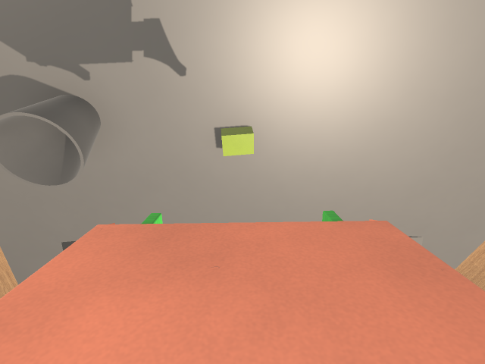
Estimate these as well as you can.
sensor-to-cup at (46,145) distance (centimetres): 31.6
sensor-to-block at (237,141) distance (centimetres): 35.1
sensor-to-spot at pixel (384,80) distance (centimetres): 34.5
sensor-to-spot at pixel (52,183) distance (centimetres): 28.7
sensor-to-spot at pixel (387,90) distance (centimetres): 35.3
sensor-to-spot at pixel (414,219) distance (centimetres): 51.0
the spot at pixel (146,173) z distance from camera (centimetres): 39.4
